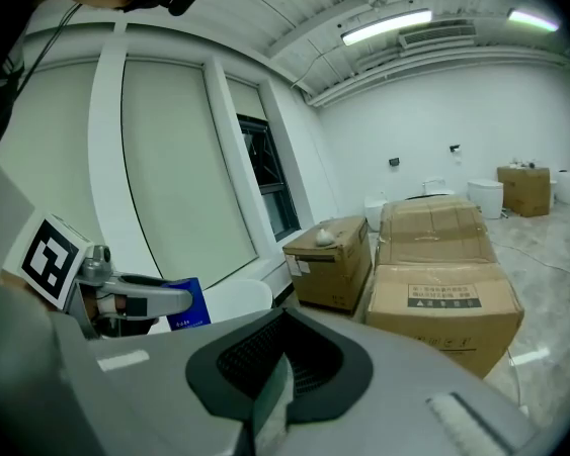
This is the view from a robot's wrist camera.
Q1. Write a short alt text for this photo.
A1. A wide-angle view from a gripper camera shows a bright room with several boxes and tall covered windows.

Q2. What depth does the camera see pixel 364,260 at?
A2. 46.0 inches

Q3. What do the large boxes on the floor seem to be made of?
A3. Brown cardboard

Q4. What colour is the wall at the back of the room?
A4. White

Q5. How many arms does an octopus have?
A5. Eight

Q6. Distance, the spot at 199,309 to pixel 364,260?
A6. 50.4 inches

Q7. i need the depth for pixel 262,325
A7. 3.2 inches

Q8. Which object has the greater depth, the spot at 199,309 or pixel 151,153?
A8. pixel 151,153

